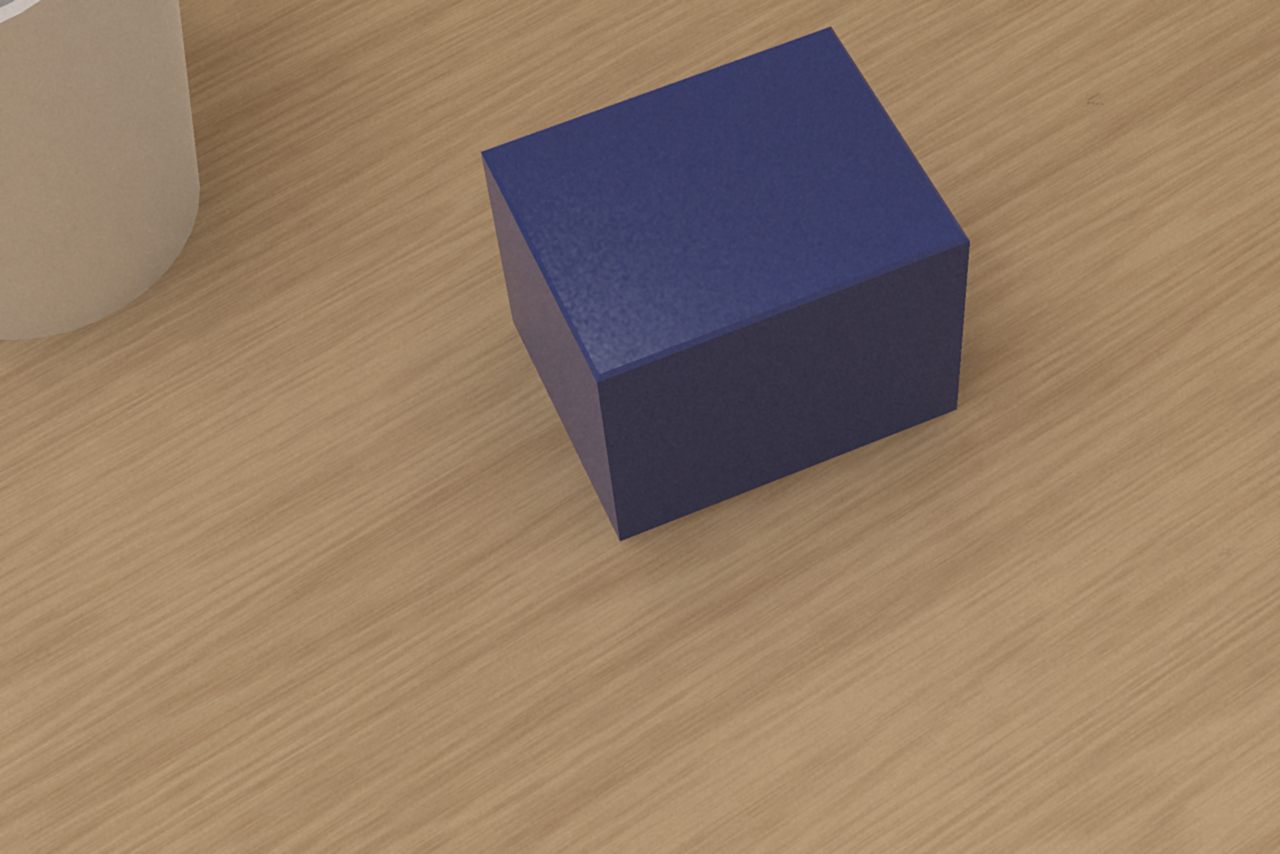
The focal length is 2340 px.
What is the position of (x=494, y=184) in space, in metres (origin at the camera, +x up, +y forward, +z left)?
(0.041, 0.400, 0.025)

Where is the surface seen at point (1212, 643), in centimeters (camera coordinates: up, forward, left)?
(-3.6, 39.5, -9.7)

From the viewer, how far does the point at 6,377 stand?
1.455ft

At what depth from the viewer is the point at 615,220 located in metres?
0.390

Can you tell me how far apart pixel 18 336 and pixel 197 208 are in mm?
43

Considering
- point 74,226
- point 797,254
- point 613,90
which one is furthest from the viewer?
point 613,90

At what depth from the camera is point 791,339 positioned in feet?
1.263

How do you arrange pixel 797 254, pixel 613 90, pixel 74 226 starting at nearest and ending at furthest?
pixel 797 254 < pixel 74 226 < pixel 613 90

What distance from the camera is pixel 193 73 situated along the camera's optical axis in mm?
484

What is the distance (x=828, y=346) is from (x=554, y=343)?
1.86 inches

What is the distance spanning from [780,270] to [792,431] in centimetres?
3.7

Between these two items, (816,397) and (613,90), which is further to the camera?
(613,90)

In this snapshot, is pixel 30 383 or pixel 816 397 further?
pixel 30 383

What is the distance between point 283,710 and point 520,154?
10.3 cm

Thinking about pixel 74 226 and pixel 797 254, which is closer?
pixel 797 254

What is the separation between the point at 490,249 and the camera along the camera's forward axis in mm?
453

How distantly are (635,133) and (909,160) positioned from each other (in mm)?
47

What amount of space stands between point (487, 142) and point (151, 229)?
0.070 meters

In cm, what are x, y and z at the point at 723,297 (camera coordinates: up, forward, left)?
(2.1, 37.9, -1.4)

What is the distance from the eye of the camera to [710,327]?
37.6 cm

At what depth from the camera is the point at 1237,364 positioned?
42.6 cm

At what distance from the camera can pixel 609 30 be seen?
1.584 ft

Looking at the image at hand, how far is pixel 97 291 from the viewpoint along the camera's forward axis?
442mm
